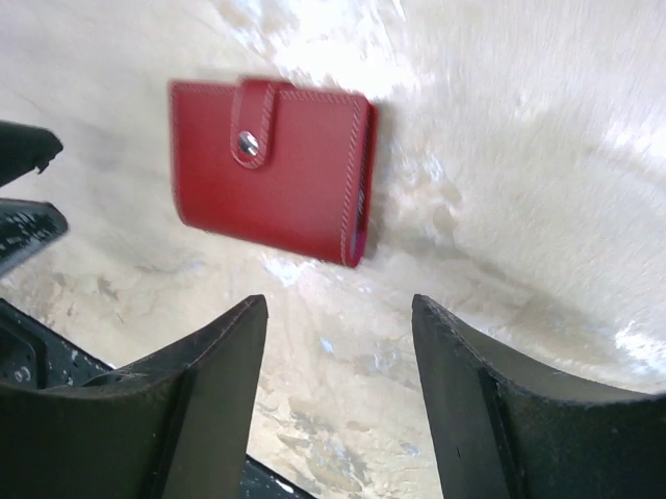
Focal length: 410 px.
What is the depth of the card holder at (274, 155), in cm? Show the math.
Real size ~ 7.5 cm
Edges: (260, 243), (276, 80)
Apparent size = sqrt((276 - 260)**2 + (243 - 80)**2) = 164 px
Depth = focal length * real size / apparent size = 410 * 7.5 / 164 = 18.8 cm
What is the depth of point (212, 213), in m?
0.208
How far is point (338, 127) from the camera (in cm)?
16.8
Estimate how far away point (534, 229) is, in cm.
16.3
